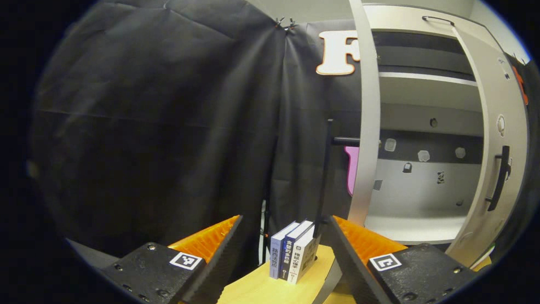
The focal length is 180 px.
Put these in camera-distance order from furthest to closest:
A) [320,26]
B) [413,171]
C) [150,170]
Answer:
[320,26], [413,171], [150,170]

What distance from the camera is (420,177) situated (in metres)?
0.433

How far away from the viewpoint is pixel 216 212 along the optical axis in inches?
21.28

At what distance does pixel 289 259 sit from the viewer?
47.7cm

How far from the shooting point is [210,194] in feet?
1.681

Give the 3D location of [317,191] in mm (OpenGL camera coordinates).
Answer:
(214, -209, -757)

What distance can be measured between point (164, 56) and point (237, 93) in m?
0.301

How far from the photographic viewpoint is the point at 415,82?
288mm

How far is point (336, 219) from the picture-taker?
5.15 inches

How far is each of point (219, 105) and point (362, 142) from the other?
49.7 centimetres

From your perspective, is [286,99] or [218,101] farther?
[286,99]

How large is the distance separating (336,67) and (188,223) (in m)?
0.887

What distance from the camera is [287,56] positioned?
79.9 cm

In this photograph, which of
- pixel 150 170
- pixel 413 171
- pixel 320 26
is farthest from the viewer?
pixel 320 26

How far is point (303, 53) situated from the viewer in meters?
0.766

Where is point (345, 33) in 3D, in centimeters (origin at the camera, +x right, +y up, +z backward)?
(35.4, 65.9, -60.6)

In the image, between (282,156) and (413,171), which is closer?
(413,171)

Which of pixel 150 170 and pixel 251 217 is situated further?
pixel 251 217

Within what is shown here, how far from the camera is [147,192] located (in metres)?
0.357

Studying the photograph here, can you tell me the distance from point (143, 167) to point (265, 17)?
89.7 cm

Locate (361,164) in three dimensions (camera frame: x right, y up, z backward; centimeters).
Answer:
(6.6, -1.1, -11.4)

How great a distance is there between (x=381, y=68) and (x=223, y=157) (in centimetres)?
68.7

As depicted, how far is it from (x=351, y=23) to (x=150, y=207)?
3.901 feet
